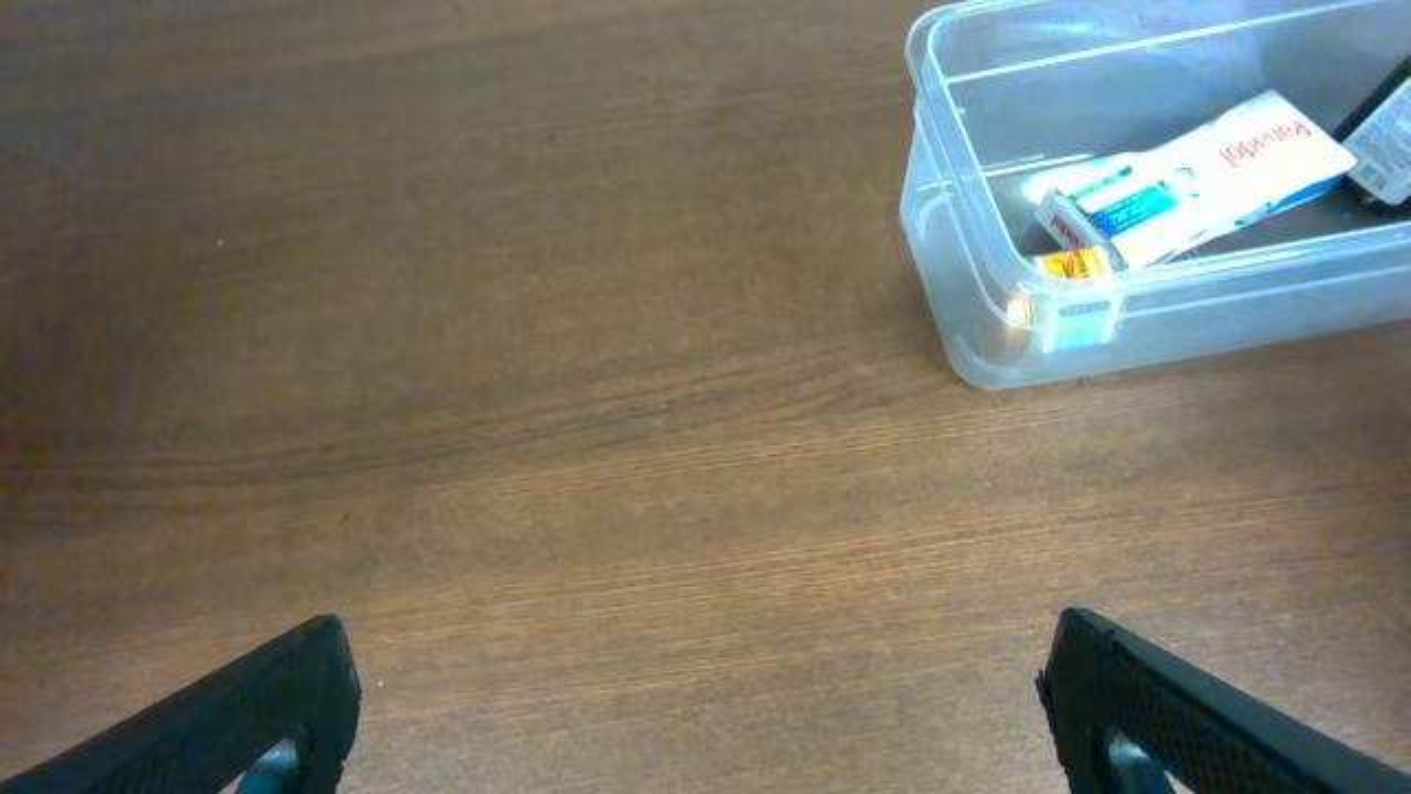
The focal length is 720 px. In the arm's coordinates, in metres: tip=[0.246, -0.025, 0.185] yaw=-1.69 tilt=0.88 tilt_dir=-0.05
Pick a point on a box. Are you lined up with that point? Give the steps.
Box: at (1065, 84)
Where the gripper would land if it went straight down: (746, 697)
Error right in the picture ≈ 0.145 m
Error up in the picture ≈ 0.247 m
Picture right, in the arm's axes = (cos(yaw), sin(yaw)) = (cos(-1.69), sin(-1.69)) = (-0.119, -0.993)
Picture up, in the arm's axes = (-sin(yaw), cos(yaw)) = (0.993, -0.119)
Move = error right × picture right + error up × picture up = 0.145 × (-0.119, -0.993) + 0.247 × (0.993, -0.119) = (0.228, -0.173) m
Target = tip + move = (0.246, -0.025) + (0.228, -0.173) = (0.474, -0.198) m
Length of the move = √(0.228² + (-0.173)²) = 0.286 m
Lined up (within 0.02 m)? 0.286 ≥ 0.02, so no
